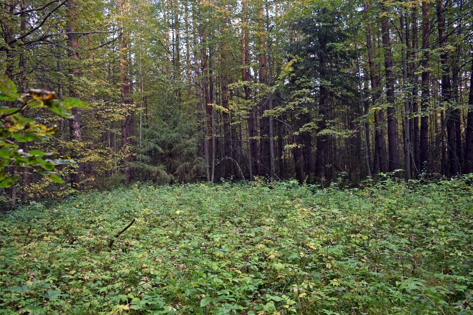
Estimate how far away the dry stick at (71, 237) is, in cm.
485.2
